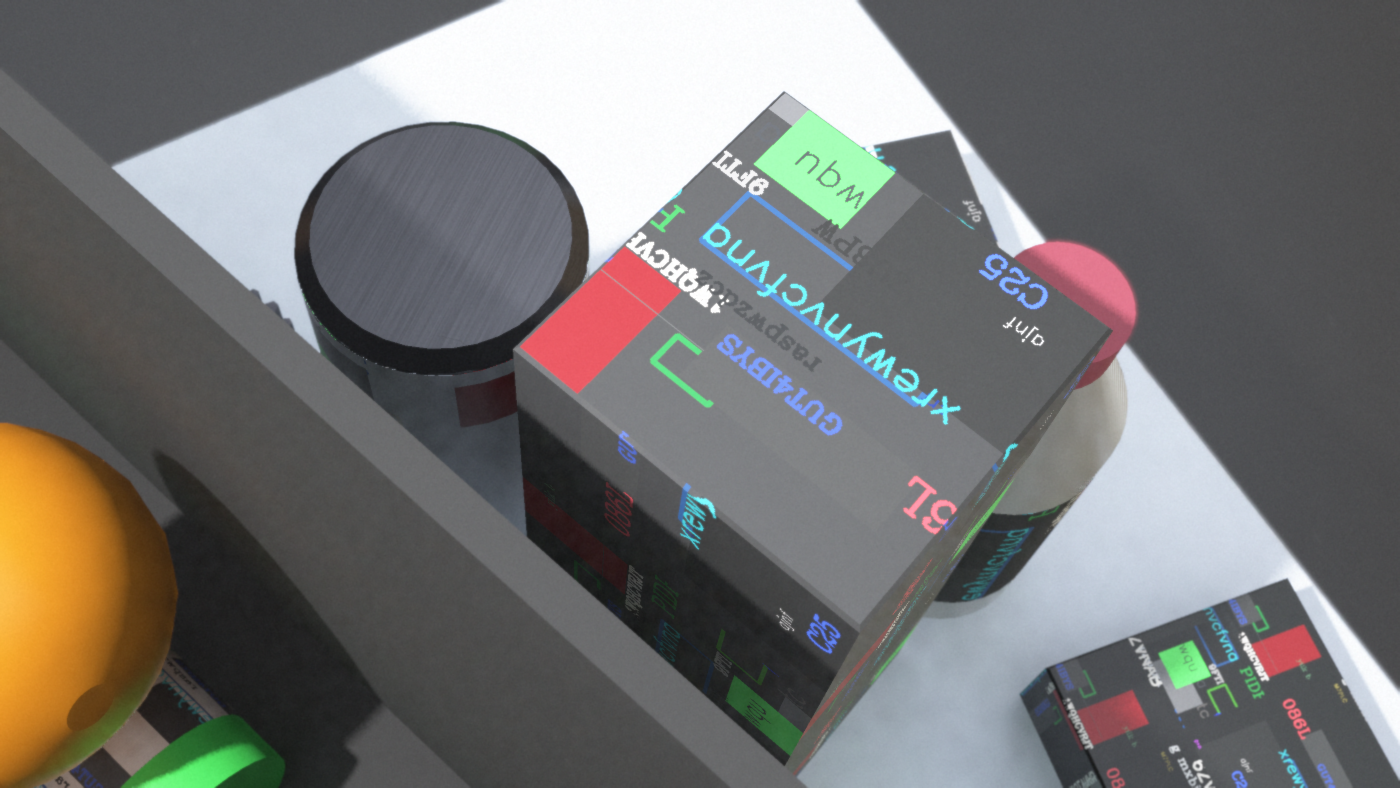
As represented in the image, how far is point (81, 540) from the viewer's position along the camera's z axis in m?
0.314

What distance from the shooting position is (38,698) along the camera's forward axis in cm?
30.9

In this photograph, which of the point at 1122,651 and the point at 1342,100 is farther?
the point at 1342,100

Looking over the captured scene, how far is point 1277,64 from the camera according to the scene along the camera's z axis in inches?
61.64

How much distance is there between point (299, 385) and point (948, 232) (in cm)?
11.4

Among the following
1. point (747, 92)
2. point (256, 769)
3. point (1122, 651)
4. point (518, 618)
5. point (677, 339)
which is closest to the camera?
point (518, 618)

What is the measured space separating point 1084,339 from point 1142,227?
1263 mm

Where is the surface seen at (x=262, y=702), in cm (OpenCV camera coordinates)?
(-11.7, 8.3, 42.2)

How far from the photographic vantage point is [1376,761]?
412mm

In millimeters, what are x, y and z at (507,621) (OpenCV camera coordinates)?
(-28, 34, 232)

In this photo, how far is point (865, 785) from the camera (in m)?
0.428

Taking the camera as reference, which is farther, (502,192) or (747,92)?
(747,92)

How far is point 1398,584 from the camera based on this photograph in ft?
4.376

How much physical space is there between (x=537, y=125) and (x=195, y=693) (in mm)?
217

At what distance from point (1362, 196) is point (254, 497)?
4.594 feet

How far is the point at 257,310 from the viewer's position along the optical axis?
0.231m

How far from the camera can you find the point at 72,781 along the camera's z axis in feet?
1.187
